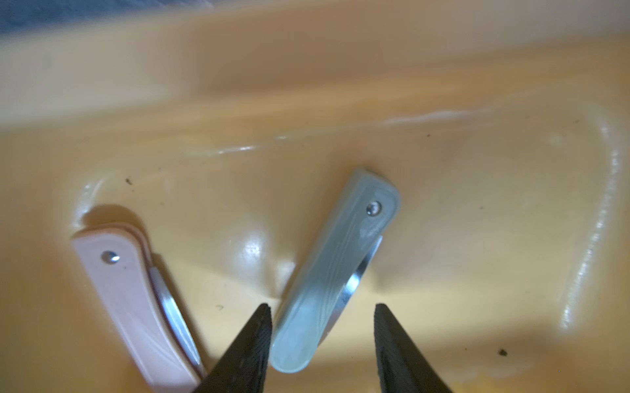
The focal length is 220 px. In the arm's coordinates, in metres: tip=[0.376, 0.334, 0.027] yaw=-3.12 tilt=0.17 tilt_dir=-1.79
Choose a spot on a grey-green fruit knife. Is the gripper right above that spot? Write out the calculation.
Grey-green fruit knife: at (323, 272)
Going straight down, the gripper lands at: (320, 311)
Error right in the picture ≈ 0.001 m
Error up in the picture ≈ 0.018 m
Picture right, in the arm's axes = (cos(yaw), sin(yaw)) = (cos(-3.12), sin(-3.12)) = (-1.000, -0.022)
Picture up, in the arm's axes = (-sin(yaw), cos(yaw)) = (0.022, -1.000)
Move = error right × picture right + error up × picture up = 0.001 × (-1.000, -0.022) + 0.018 × (0.022, -1.000) = (-0.001, -0.018) m
Goal = tip + move = (0.376, 0.334) + (-0.001, -0.018) = (0.375, 0.316) m
Distance to move = √((-0.001)² + (-0.018)²) = 0.018 m
Lined up (within 0.02 m)? 0.018 < 0.02, so yes
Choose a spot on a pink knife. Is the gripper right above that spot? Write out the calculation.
Pink knife: at (125, 300)
Going straight down, the gripper lands at: (320, 311)
Error right in the picture ≈ -0.085 m
Error up in the picture ≈ 0.005 m
Picture right, in the arm's axes = (cos(yaw), sin(yaw)) = (cos(-3.12), sin(-3.12)) = (-1.000, -0.022)
Picture up, in the arm's axes = (-sin(yaw), cos(yaw)) = (0.022, -1.000)
Move = error right × picture right + error up × picture up = -0.085 × (-1.000, -0.022) + 0.005 × (0.022, -1.000) = (0.085, -0.003) m
Goal = tip + move = (0.376, 0.334) + (0.085, -0.003) = (0.461, 0.331) m
Distance to move = √(0.085² + (-0.003)²) = 0.085 m
Lined up (within 0.02 m)? 0.085 ≥ 0.02, so no
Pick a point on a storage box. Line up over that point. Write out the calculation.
Storage box: at (478, 163)
Going straight down, the gripper lands at: (320, 311)
Error right in the picture ≈ 0.066 m
Error up in the picture ≈ 0.060 m
Picture right, in the arm's axes = (cos(yaw), sin(yaw)) = (cos(-3.12), sin(-3.12)) = (-1.000, -0.022)
Picture up, in the arm's axes = (-sin(yaw), cos(yaw)) = (0.022, -1.000)
Move = error right × picture right + error up × picture up = 0.066 × (-1.000, -0.022) + 0.060 × (0.022, -1.000) = (-0.065, -0.061) m
Goal = tip + move = (0.376, 0.334) + (-0.065, -0.061) = (0.311, 0.273) m
Distance to move = √((-0.065)² + (-0.061)²) = 0.089 m
Lined up already (within 0.02 m)? 0.089 ≥ 0.02, so no
